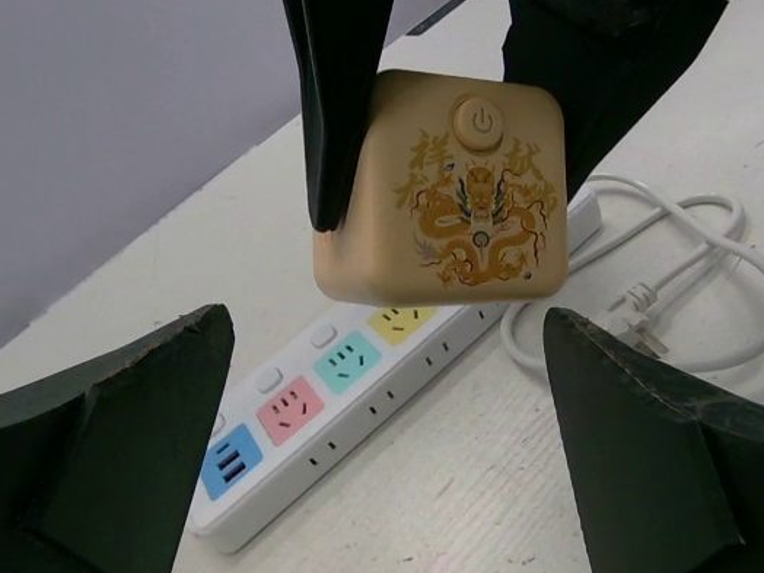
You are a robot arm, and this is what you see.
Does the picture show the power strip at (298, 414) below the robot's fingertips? yes
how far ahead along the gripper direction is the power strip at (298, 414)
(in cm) approximately 5.2 centimeters
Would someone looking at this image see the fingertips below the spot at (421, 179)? yes
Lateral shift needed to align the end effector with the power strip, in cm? left 5.5 centimeters
